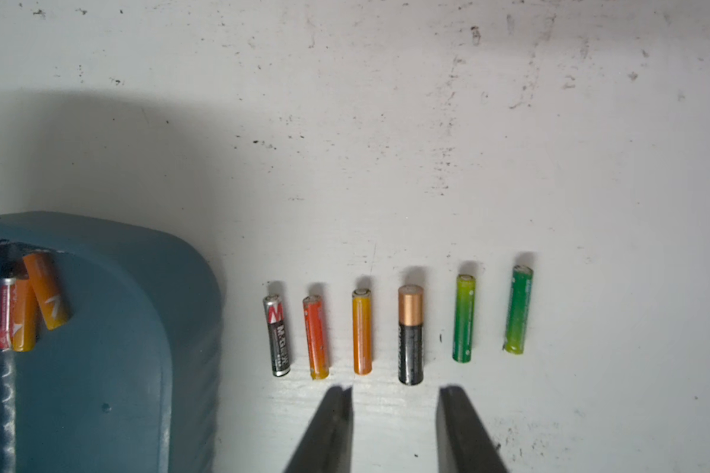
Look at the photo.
**Question:** fingers to the orange battery at (25, 306) how far
Use metres. Format: JSON
**Answer:** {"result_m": 0.254}

**Question:** Tell me how much farther the gripper must advance to line up with the dark teal storage box at (61, 439). Use metres. Format: JSON
**Answer:** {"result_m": 0.093}

**Question:** What forward distance along the tool axis separates the fingertips from the slim green cylindrical battery at (464, 283)? Use metres. Format: JSON
**Answer:** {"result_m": 0.104}

**Question:** Aligning with the dark teal storage box at (61, 439). Lateral correction? Vertical correction? Use metres. Format: JSON Count right and down as positive.
**Answer:** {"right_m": -0.203, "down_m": 0.159}

**Question:** Do you need to move left to be aligned with the slim green cylindrical battery at (464, 283)? Format: JSON
**Answer:** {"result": false}

